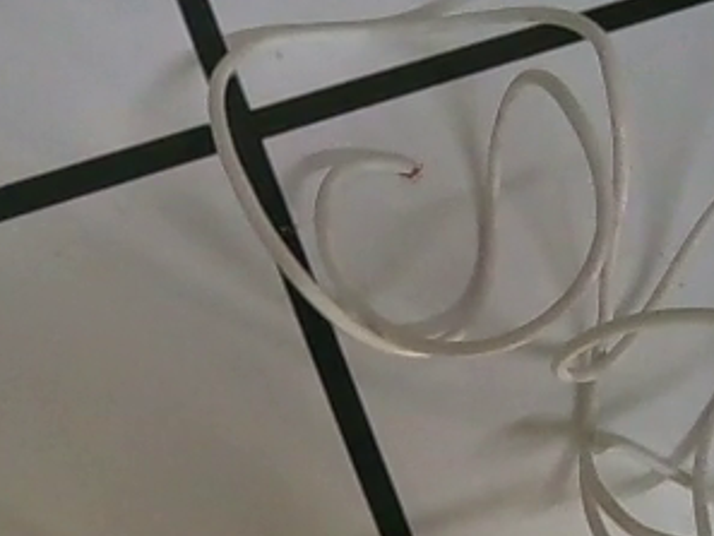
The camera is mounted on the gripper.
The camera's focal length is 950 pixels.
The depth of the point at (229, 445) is 11.4 centimetres.
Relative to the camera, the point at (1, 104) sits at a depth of 11.3 centimetres.
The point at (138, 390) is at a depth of 11.2 centimetres.
